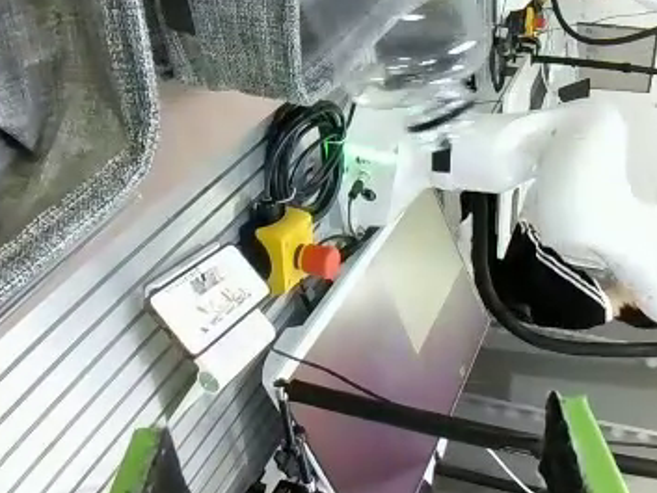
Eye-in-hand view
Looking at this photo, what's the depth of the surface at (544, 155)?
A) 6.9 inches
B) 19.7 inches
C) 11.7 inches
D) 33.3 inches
D)
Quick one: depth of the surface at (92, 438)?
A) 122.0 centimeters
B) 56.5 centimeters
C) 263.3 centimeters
B)
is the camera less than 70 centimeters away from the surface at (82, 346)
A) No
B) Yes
B)
